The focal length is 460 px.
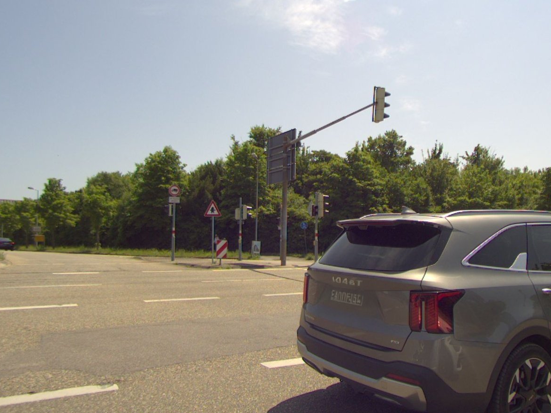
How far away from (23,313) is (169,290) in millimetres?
3657

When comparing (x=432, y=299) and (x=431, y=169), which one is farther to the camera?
(x=431, y=169)

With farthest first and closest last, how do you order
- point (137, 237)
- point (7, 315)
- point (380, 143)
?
point (137, 237) → point (380, 143) → point (7, 315)

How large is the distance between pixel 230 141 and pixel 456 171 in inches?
920

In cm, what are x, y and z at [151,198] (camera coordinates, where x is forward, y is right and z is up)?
(4535, -1203, 67)

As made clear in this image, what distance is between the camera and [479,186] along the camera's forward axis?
40531mm

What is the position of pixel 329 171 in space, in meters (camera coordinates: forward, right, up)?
(38.59, 4.56, 2.79)

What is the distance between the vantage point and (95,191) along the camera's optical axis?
142 feet

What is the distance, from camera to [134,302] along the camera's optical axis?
9294mm

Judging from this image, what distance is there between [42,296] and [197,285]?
3.74 metres

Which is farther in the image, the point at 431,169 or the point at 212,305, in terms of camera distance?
the point at 431,169

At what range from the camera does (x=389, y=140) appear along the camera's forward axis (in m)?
48.1

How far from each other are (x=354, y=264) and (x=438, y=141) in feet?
169

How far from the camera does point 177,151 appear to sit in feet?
157

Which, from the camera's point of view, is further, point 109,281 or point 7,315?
point 109,281

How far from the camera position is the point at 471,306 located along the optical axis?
2994 mm

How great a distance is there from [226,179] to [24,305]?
115 feet

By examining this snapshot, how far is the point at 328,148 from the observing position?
1881 inches

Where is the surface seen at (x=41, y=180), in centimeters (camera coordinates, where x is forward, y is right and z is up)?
(5175, -2566, 273)

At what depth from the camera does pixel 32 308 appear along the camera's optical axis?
8529mm

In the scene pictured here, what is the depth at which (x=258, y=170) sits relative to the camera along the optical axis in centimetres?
4186

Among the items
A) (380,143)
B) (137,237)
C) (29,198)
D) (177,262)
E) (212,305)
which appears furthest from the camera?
(29,198)

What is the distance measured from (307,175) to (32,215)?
39.1 m
